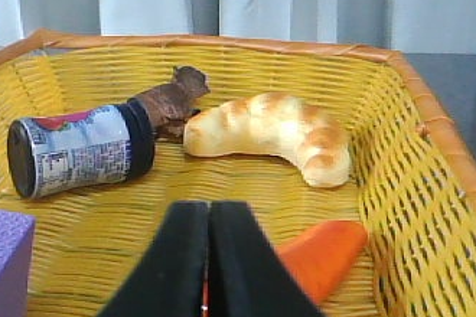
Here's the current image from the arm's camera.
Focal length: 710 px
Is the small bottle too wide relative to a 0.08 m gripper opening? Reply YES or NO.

NO

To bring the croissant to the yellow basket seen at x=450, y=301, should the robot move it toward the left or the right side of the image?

right

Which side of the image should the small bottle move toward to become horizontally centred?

right

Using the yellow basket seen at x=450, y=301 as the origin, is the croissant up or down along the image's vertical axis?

up

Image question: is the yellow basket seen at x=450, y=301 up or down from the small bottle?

down

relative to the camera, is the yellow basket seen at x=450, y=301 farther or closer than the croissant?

closer

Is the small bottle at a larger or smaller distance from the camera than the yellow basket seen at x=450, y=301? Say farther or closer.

farther

